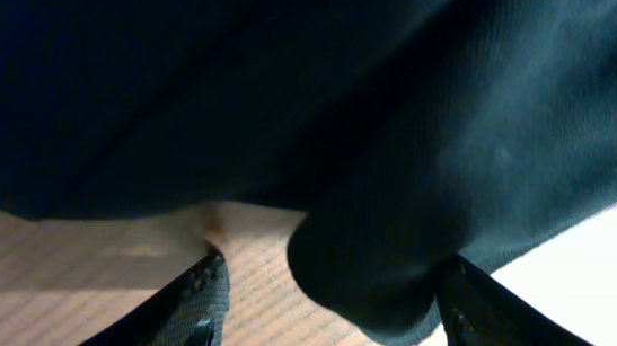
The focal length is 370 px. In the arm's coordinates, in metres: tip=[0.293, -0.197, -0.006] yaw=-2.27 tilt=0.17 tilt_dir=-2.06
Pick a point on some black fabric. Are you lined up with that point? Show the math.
Black fabric: pixel (425, 90)
Where the gripper would land: (331, 272)
Offset right in the image: about 0.018 m
Offset up in the image: about 0.050 m
Image right, in the arm's axes = (cos(yaw), sin(yaw)) = (cos(-2.27), sin(-2.27)) = (-0.644, -0.765)
Image up, in the arm's axes = (-sin(yaw), cos(yaw)) = (0.765, -0.644)
Move = offset right * image right + offset up * image up = 0.018 * (-0.644, -0.765) + 0.050 * (0.765, -0.644) = (0.027, -0.046) m
Target = tip + move = (0.293, -0.197) + (0.027, -0.046) = (0.320, -0.243) m
Length of the move = sqrt(0.027^2 + (-0.046)^2) = 0.053 m
Lined up (within 0.02 m)? 0.053 >= 0.02, so no
